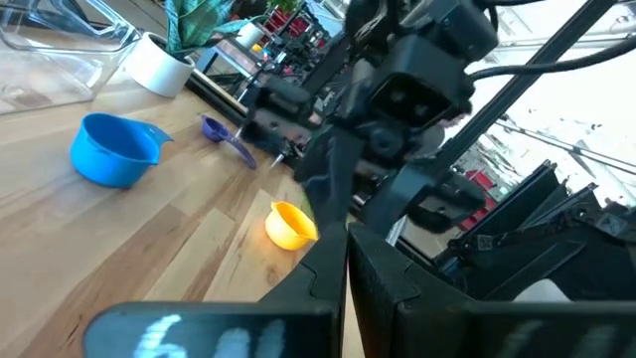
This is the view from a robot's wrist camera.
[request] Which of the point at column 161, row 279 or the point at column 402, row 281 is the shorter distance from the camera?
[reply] The point at column 402, row 281
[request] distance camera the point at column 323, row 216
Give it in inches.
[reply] ~7.9 inches
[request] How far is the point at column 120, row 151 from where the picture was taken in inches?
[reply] ~14.3 inches
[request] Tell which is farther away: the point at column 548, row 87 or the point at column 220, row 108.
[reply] The point at column 548, row 87
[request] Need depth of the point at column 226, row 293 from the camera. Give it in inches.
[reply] ~12.9 inches
